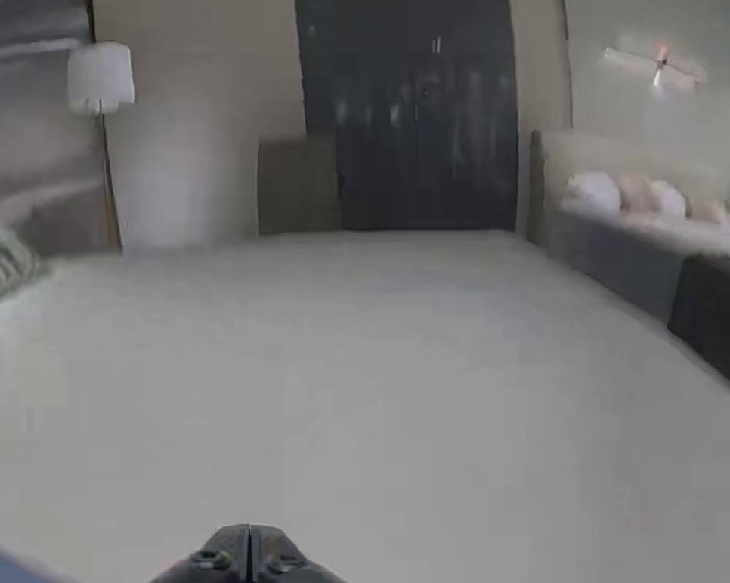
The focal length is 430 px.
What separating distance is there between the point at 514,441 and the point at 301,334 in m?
0.347

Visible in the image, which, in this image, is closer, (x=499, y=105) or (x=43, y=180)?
(x=43, y=180)

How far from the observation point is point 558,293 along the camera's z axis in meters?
0.848

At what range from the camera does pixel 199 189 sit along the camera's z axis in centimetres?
264.2

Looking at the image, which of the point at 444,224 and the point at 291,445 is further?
the point at 444,224

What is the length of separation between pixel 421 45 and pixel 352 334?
260.7cm

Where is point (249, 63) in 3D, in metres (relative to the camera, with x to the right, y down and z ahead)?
(-0.657, -1.490, 2.472)

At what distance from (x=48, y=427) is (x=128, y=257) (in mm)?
896

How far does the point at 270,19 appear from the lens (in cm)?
240.5

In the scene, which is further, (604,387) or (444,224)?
(444,224)

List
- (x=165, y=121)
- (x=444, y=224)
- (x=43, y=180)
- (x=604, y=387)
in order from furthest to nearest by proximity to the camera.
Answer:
(x=444, y=224)
(x=165, y=121)
(x=43, y=180)
(x=604, y=387)

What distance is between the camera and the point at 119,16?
222.0cm

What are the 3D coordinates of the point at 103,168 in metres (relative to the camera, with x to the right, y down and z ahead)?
(-1.676, -0.880, 2.418)

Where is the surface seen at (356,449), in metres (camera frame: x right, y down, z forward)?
(-0.004, 0.148, 0.388)

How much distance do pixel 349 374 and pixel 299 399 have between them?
0.081 metres

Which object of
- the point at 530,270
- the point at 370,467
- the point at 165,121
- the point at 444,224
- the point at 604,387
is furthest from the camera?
the point at 444,224

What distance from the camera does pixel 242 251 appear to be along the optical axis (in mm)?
1153

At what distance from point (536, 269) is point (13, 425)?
1.064 metres

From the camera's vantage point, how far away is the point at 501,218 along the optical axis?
9.888ft

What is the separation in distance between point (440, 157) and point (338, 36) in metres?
1.028

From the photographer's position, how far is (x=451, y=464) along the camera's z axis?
1.222 ft

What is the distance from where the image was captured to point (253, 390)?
0.478 m

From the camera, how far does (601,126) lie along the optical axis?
2832mm
